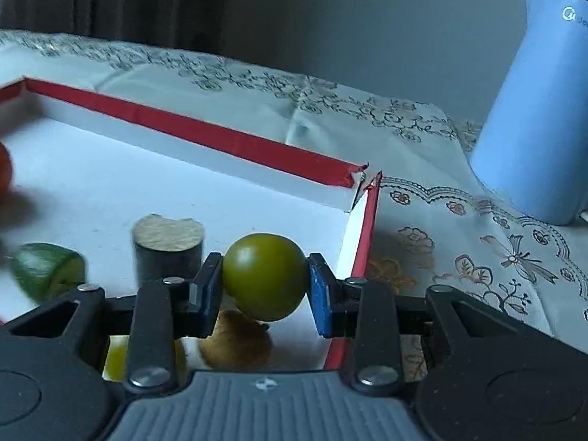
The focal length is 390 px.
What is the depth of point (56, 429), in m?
0.040
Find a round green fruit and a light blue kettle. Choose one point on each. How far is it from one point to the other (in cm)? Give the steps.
Round green fruit: pixel (263, 267), depth ≈ 12.2 cm
Light blue kettle: pixel (546, 143), depth ≈ 29.6 cm
Difference across the image ≈ 27.2 cm
Depth difference = 29.6 - 12.2 = 17.4 cm
Distance = sqrt(difference across the image^2 + depth difference^2) = sqrt(27.2^2 + 17.4^2) = 32.3 cm
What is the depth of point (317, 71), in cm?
110.5
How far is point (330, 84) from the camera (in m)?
0.534
